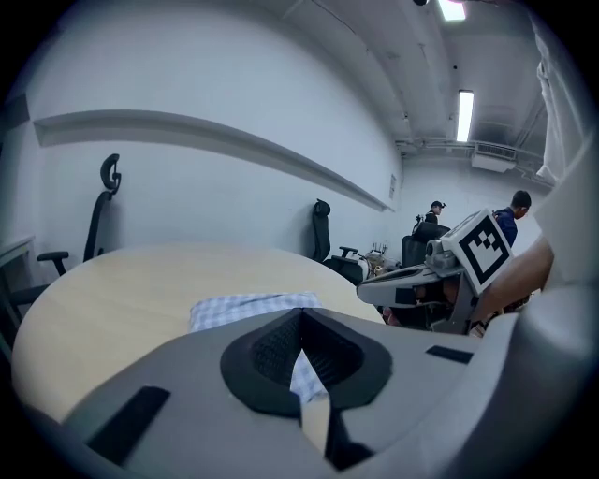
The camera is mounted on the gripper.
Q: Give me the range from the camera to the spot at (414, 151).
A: 2.7m
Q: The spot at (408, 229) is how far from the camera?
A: 3.1m
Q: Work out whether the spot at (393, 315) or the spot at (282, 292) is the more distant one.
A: the spot at (282, 292)
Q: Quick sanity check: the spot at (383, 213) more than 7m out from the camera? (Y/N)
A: N
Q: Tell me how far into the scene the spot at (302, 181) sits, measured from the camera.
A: 1.4m
